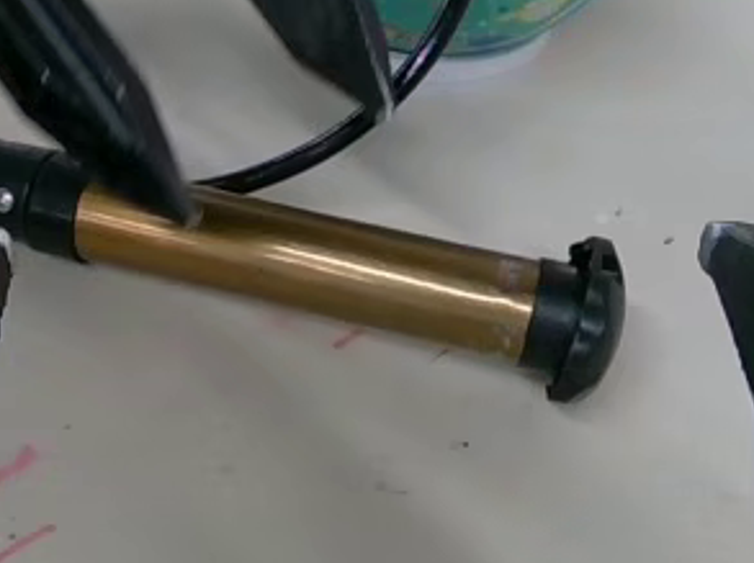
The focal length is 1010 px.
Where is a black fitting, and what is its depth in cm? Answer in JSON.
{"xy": [575, 332], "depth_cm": 25.3}
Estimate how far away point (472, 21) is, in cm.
33.4
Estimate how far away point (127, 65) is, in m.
0.217
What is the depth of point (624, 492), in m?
0.249
